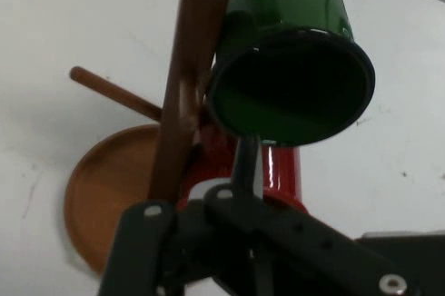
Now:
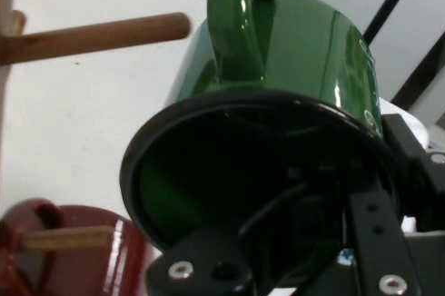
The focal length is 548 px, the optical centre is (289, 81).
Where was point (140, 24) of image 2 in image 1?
out of view
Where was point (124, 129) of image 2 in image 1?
hidden
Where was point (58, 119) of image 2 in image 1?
hidden
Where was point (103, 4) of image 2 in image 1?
out of view
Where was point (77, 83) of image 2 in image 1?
hidden
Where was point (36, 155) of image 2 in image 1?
hidden
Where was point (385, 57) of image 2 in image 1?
out of view
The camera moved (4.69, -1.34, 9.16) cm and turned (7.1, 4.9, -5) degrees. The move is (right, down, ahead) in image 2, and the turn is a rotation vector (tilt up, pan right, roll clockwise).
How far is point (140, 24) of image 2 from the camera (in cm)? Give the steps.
Same point in image 1: out of view, so can't triangulate
Depth ≈ 18.4 cm
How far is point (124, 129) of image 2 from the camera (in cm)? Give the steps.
Same point in image 1: hidden, so can't triangulate
Depth ≈ 52.2 cm
